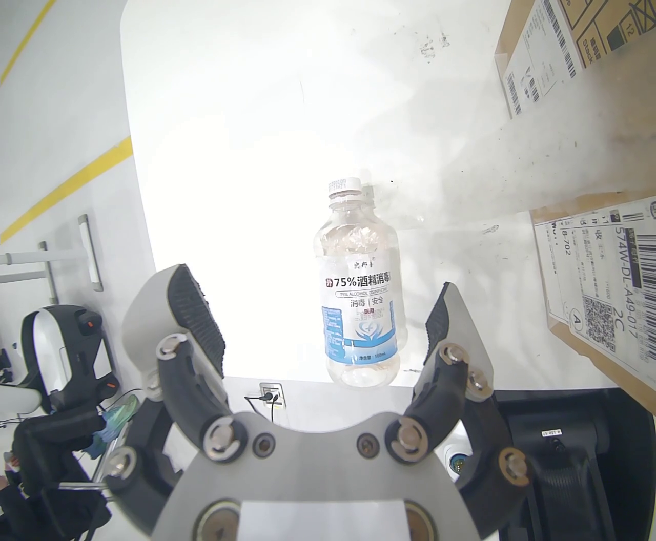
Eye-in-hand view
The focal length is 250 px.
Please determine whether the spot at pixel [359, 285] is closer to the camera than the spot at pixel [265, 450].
No.
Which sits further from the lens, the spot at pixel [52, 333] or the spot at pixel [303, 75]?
spot at pixel [52, 333]
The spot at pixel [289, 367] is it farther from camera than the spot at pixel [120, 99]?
No.
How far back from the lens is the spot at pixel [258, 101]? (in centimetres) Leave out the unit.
26.5
